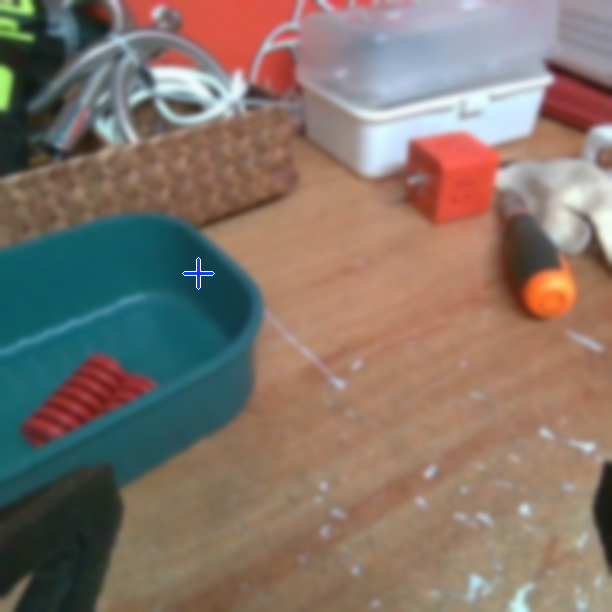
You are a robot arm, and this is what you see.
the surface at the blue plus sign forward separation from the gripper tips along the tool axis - 22.9 cm
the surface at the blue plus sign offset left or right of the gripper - 10.4 cm left
